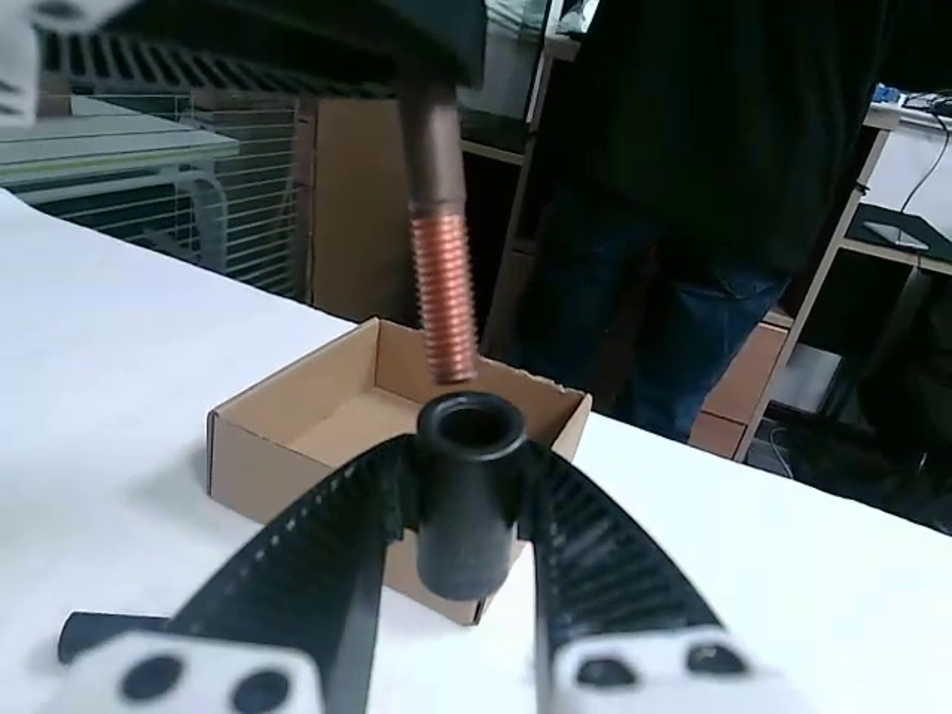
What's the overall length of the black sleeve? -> 4.4 cm
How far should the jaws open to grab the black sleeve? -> 1.9 cm
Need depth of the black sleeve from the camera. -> 12.6 cm
